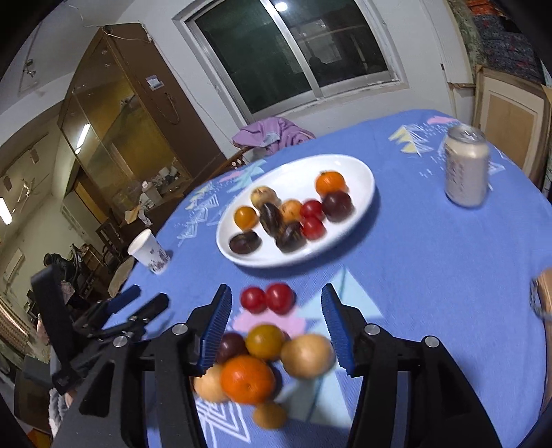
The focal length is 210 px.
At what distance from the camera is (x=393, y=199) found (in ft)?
0.873

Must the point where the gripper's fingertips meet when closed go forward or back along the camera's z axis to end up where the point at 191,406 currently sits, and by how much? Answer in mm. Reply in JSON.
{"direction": "back", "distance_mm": 87}

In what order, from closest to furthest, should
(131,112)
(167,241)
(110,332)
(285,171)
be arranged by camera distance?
1. (110,332)
2. (285,171)
3. (167,241)
4. (131,112)

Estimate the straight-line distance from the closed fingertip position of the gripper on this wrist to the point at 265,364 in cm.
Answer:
8.3

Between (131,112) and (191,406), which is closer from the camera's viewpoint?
(191,406)

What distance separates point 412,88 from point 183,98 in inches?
59.59

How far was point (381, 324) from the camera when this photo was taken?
164mm

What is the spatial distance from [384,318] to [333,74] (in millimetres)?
1453

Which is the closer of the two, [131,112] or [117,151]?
[131,112]

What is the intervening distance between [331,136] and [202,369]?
1.843 feet

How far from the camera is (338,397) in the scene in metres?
0.132

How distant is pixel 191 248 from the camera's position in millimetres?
431

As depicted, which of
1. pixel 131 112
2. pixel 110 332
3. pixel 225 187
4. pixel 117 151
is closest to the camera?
pixel 110 332

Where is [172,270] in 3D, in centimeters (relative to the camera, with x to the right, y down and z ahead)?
(-22.1, 7.5, 40.4)

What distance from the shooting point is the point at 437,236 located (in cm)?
19.2

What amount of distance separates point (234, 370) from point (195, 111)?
1.621 metres

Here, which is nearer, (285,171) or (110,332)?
(110,332)

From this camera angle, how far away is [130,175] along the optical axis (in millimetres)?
1415

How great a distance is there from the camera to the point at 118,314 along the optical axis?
371mm

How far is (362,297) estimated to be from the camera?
0.633 feet

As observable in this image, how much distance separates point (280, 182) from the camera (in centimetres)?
41.2

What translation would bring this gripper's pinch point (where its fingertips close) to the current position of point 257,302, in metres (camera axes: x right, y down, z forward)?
(-0.023, 0.038, 0.095)

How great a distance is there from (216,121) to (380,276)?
1.531 m

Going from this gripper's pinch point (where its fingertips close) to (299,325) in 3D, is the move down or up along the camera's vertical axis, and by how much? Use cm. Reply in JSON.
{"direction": "down", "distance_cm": 5.6}

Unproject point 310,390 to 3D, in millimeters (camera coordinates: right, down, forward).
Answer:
(29, 135, 147)

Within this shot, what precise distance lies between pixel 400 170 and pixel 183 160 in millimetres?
1228

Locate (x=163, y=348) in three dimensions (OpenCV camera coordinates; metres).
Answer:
(-0.043, 0.042, 0.062)
